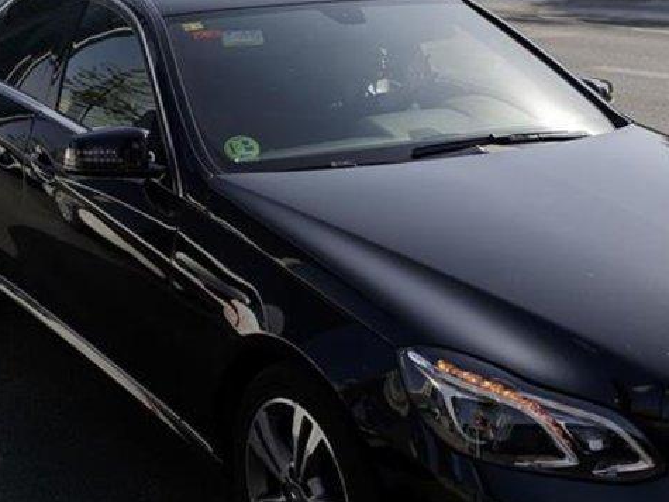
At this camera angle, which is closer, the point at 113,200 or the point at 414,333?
the point at 414,333

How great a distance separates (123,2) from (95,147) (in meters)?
0.89

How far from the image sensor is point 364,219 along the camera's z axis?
11.9 ft

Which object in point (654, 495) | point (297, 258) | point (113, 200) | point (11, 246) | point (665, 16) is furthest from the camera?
point (665, 16)

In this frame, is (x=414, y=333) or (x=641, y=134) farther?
(x=641, y=134)

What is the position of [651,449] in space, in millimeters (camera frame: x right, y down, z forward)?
(640, 403, 2920)

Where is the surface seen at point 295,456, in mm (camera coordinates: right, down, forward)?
(-98, 504, 3436)

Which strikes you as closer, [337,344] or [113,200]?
[337,344]

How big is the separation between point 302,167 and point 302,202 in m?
0.32

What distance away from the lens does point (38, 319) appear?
4.99 metres

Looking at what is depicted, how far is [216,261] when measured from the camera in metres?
3.70

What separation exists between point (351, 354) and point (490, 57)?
200cm

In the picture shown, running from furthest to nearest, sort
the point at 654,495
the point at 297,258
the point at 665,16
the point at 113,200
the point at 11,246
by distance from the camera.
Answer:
the point at 665,16
the point at 11,246
the point at 113,200
the point at 297,258
the point at 654,495

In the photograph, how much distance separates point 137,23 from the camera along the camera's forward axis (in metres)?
4.56

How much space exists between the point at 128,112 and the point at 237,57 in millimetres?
387

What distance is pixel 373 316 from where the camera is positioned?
10.5 ft

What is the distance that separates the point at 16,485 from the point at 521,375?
78.1 inches

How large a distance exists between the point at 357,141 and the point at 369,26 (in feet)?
2.18

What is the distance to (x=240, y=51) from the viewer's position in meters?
4.47

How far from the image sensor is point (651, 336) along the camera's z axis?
10.2ft

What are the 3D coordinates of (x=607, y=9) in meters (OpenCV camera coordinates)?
(4.59, -4.09, 24.35)

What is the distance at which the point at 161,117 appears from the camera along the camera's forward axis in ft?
13.7

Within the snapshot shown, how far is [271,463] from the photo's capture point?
355 centimetres
